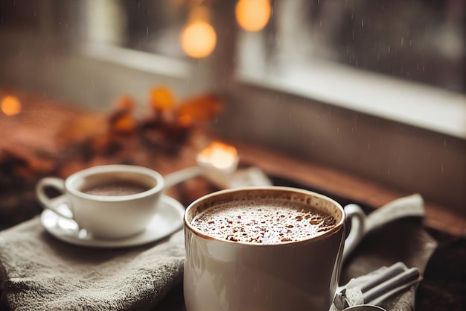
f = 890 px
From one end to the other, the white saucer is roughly 11.6 cm.
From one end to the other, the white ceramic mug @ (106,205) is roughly 10.3 cm.
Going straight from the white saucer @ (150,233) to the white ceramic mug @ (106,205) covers 5.0 cm.
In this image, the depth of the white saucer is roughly 76.9 cm.
